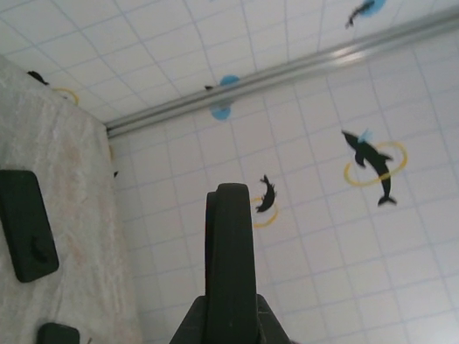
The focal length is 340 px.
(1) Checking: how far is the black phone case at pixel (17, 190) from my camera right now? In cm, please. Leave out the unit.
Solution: 45.4
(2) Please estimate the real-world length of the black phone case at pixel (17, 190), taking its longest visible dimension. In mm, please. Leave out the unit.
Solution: 149
